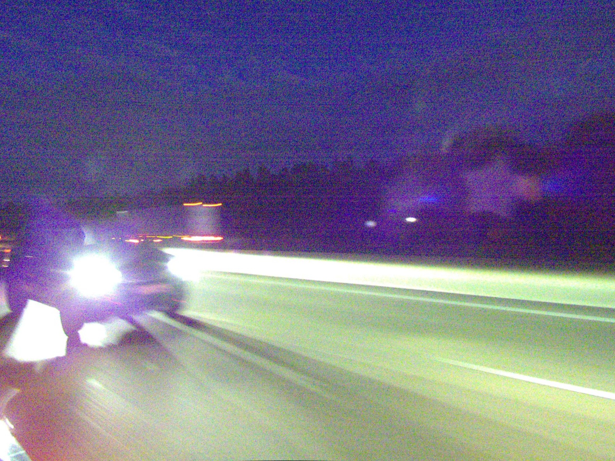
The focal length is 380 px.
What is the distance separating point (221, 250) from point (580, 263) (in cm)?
1101

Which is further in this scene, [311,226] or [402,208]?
[311,226]

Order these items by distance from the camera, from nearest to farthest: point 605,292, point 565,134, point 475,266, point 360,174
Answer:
point 605,292
point 475,266
point 565,134
point 360,174

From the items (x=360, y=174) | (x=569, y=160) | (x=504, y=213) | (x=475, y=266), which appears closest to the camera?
(x=475, y=266)

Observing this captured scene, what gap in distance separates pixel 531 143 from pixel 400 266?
1643 inches

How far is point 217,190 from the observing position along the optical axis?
204 ft

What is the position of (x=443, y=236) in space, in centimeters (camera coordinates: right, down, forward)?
(1165, 47, 3349)

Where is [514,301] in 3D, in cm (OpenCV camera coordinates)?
(413, 138, 787)

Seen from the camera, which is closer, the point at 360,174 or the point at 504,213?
the point at 504,213

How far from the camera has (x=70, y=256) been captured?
8.52m

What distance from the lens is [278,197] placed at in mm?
46551

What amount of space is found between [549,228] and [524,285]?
27.6 meters

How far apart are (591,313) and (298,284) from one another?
6.50 m

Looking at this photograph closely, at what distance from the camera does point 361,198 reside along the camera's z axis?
39.3 meters

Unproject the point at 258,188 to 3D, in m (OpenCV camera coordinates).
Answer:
(-7.19, -5.87, 55.20)

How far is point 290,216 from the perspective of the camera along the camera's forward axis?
45.6 m

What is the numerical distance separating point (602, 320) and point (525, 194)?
2961 centimetres

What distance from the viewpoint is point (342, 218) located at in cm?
4163

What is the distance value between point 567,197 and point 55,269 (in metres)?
35.5

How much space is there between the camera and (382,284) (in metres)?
10.1

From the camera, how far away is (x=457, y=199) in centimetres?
3564

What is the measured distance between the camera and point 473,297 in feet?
27.5

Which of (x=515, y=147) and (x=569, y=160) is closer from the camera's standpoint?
(x=569, y=160)
